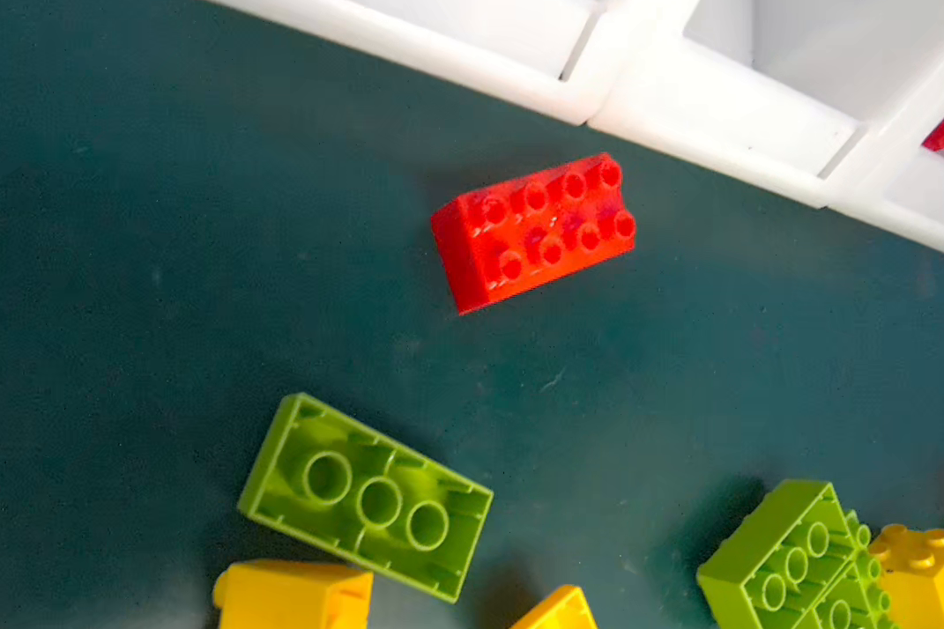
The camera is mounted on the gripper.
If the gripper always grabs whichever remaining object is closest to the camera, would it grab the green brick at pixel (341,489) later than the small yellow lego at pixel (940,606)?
no
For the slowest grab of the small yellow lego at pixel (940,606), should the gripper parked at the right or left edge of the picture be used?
left
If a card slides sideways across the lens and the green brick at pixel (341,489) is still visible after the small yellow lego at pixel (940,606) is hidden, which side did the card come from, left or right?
right
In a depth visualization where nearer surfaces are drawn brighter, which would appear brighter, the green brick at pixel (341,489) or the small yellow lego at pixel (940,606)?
the green brick
